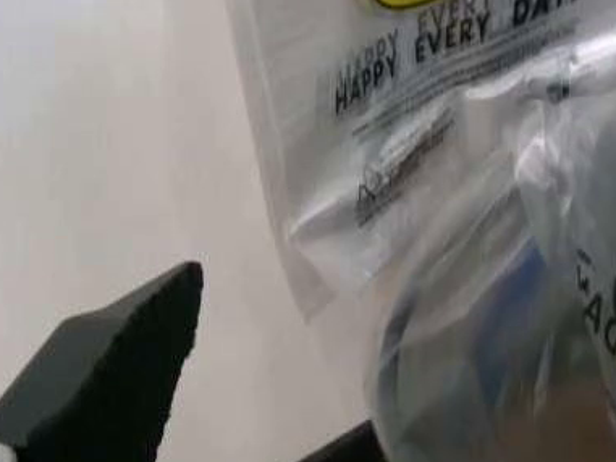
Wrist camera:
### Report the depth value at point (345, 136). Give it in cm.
40.0cm.

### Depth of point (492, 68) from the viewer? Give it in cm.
42.3cm.

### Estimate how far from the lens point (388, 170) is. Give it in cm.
42.1cm.

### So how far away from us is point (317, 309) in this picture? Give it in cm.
39.2cm.

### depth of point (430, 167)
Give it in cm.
43.7cm.

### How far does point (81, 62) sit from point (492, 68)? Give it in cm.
31.4cm.

